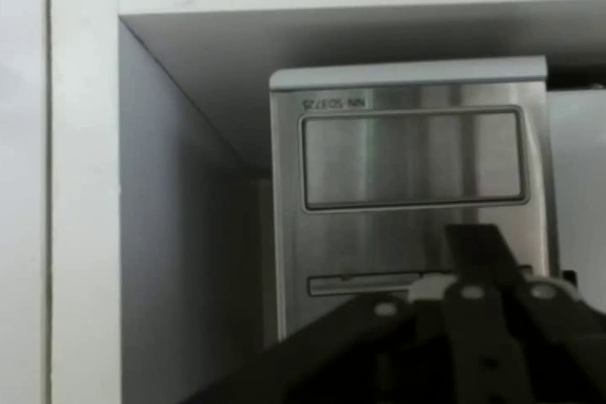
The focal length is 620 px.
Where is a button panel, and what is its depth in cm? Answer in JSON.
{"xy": [364, 236], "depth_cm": 18.4}
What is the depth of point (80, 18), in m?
0.18
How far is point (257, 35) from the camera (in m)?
0.20
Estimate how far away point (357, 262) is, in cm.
18.3
